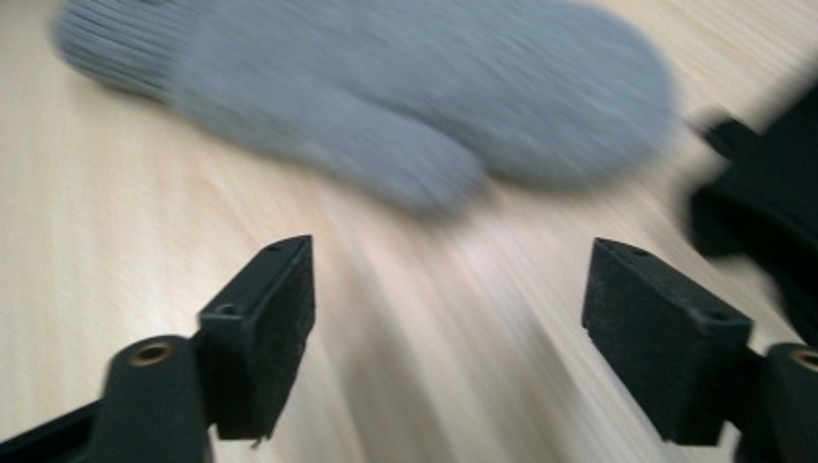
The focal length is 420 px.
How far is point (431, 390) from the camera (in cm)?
11.4
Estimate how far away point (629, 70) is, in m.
0.141
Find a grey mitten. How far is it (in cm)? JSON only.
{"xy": [415, 93], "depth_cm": 13.5}
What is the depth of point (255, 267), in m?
0.077
